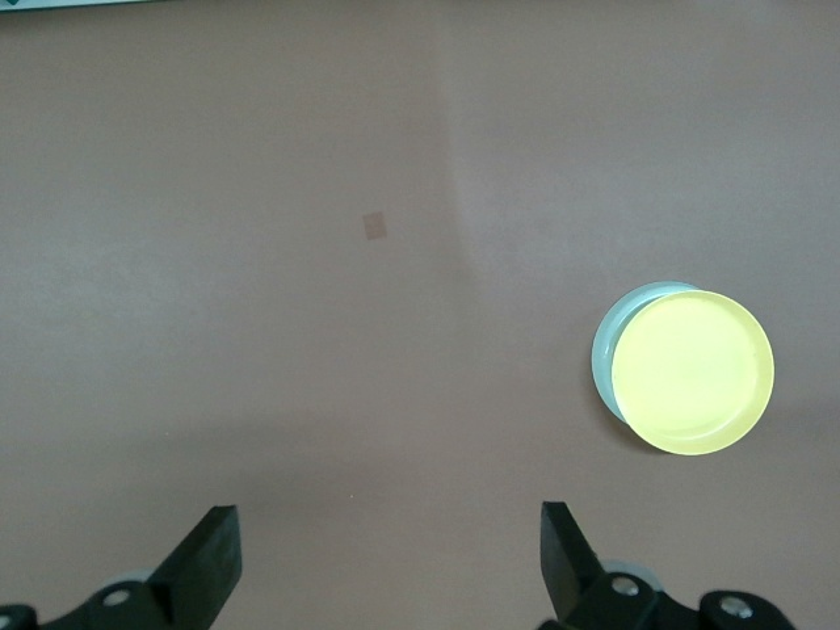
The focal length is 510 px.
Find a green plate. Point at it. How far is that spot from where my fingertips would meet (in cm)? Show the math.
Where the fingertips would meet: pixel (392, 512), depth: about 16.4 cm
Green plate: pixel (621, 352), depth: about 55.4 cm
Forward = object depth - fingertip depth = 55.4 - 16.4 = 39.0 cm
Right of the fingertips: about 22.6 cm
Down from the fingertips: about -2.8 cm
Straight-line distance = sqrt(forward^2 + right^2 + down^2) = sqrt(39.0^2 + 22.6^2 + (-2.8)^2) = 45.2 cm
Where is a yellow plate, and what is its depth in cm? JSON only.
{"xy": [694, 374], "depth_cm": 56.5}
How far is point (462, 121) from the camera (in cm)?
59.1
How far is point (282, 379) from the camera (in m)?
0.596
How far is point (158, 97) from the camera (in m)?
0.587
